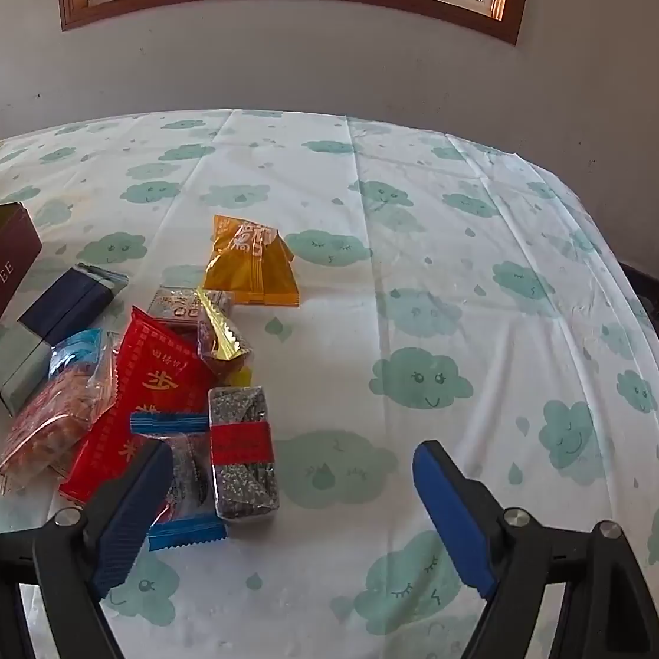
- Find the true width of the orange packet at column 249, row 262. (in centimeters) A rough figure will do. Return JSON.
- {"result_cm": 6}
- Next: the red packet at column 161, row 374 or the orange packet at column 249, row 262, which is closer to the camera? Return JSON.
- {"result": "red packet"}
